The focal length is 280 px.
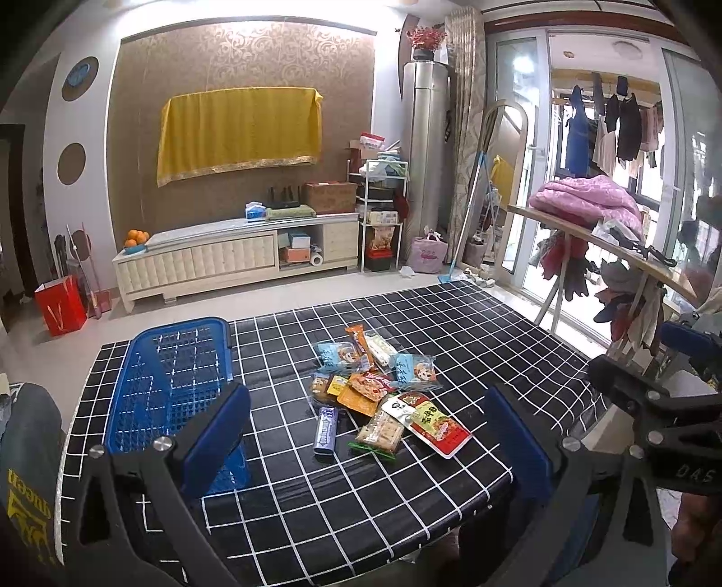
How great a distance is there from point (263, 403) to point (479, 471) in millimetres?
361

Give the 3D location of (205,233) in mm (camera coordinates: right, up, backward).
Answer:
(-977, 431, -1467)

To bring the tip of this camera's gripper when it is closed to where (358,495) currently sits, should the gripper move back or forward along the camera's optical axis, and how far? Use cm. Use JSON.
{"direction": "forward", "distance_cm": 16.6}

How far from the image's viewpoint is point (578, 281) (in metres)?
0.804

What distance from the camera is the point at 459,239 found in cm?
216.6

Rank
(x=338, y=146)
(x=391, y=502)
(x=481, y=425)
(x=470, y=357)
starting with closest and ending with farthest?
1. (x=391, y=502)
2. (x=481, y=425)
3. (x=470, y=357)
4. (x=338, y=146)

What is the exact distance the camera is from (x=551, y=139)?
1.386m

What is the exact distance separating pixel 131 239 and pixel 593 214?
2313 millimetres

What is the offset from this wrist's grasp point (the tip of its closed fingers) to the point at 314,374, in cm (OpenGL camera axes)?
(-8.6, -8.8, -33.3)

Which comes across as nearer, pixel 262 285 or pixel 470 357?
pixel 470 357

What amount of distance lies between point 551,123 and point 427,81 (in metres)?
0.973

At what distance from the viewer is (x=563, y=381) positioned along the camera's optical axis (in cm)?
47.2

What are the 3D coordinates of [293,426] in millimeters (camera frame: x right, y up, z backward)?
(-110, -192, -391)

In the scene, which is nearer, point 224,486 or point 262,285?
point 224,486

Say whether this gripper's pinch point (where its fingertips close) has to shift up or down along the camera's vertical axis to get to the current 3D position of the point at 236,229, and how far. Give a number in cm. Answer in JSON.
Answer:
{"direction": "up", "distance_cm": 49.1}

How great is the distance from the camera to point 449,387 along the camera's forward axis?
0.483 metres

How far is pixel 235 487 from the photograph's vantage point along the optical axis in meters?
0.276

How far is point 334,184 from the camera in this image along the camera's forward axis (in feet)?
5.876

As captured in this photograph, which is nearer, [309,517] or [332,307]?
[309,517]

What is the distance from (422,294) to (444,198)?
163.5 centimetres

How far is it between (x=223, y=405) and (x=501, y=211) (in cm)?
316.0

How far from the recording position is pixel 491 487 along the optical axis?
0.293 m

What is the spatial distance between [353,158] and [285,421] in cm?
201.5

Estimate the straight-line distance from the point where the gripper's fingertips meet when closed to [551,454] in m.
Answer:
0.091

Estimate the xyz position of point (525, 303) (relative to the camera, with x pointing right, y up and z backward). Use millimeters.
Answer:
(1169, -4, -1775)

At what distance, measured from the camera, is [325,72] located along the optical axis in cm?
155.1

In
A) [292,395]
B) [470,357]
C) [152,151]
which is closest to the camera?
[292,395]
